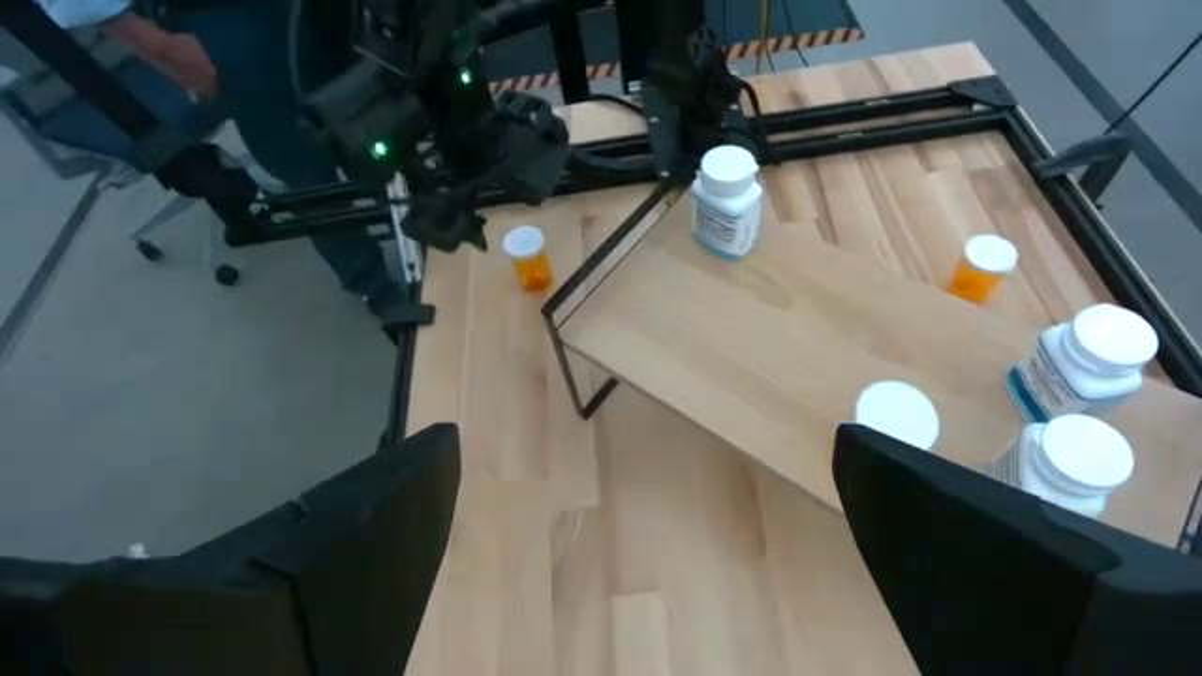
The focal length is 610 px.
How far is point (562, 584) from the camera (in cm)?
52.1
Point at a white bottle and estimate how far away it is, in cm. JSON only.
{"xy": [1078, 376], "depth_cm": 34.0}
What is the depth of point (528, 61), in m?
2.33
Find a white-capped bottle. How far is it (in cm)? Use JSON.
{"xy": [1071, 459], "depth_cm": 30.3}
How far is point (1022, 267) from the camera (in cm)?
63.0
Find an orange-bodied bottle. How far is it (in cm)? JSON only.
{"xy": [523, 243], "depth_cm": 65.9}
